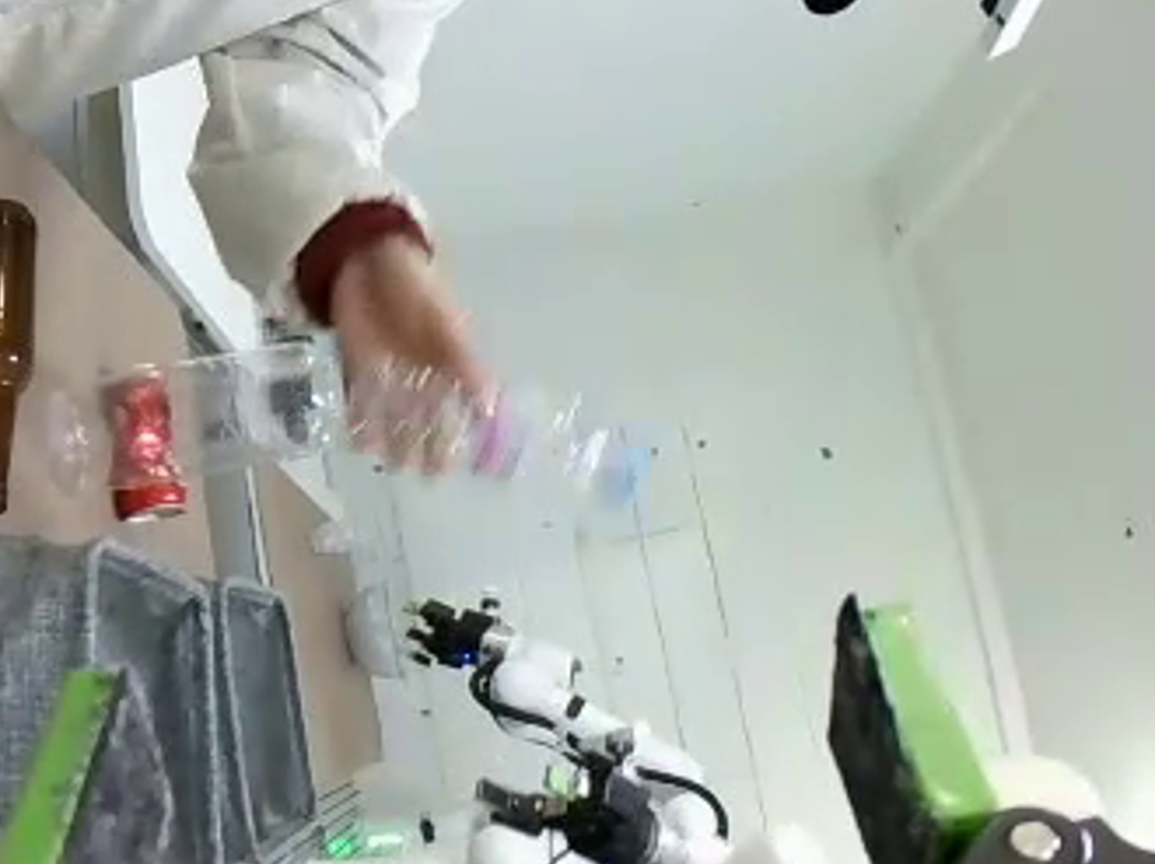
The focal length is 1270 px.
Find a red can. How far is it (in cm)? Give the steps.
Pixel: (148, 480)
Endpoints: (128, 375), (154, 520)
Apparent size = sqrt((154 - 128)**2 + (520 - 375)**2) = 147 px
Physical size ~ 12.3 cm
Depth = focal length * physical size / apparent size = 1270 * 12.3 / 147 = 106.3 cm
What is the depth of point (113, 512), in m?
0.964
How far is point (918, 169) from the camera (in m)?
3.626
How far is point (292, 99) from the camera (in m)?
0.856
